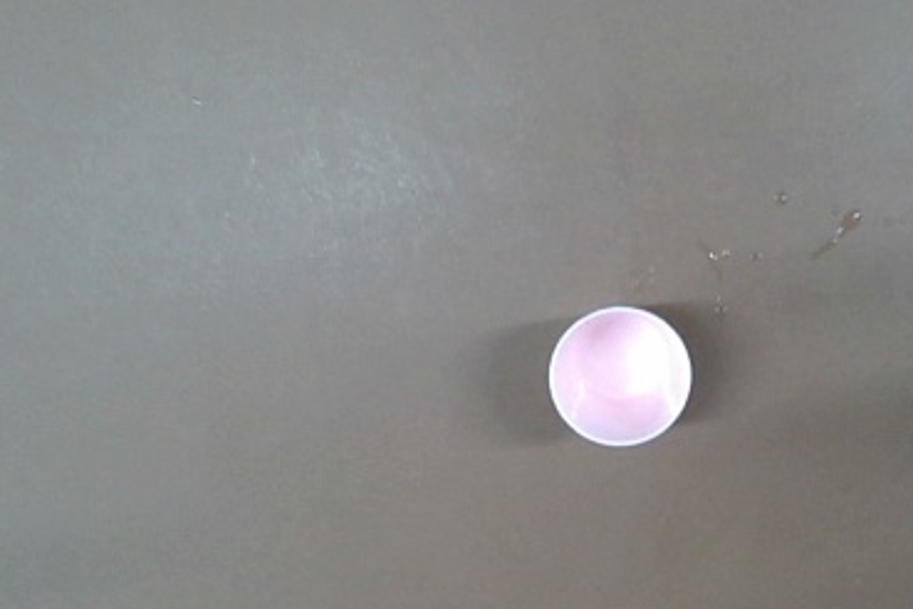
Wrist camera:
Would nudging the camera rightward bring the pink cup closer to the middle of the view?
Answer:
yes
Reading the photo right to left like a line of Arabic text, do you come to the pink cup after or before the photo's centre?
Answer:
before
